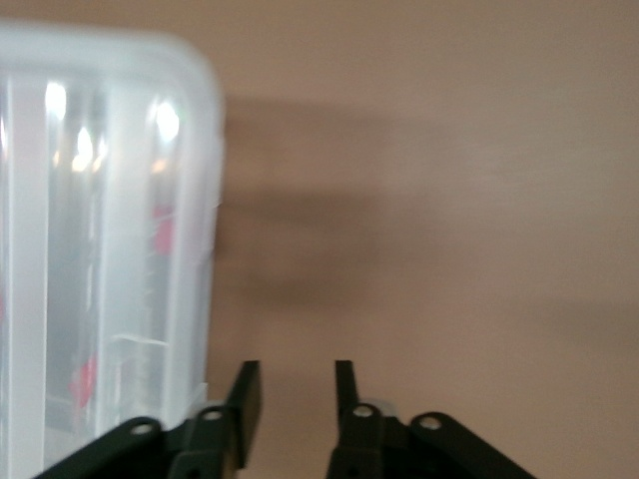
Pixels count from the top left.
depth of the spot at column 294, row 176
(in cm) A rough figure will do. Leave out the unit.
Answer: 35
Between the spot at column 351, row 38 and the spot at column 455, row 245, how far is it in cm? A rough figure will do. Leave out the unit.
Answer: 20
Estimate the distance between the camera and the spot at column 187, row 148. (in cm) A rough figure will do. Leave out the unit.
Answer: 32
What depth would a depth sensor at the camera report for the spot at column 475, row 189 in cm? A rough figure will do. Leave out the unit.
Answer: 33
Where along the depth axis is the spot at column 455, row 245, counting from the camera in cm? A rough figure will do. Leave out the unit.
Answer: 34
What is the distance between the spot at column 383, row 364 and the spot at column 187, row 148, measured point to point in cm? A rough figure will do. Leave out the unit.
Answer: 26
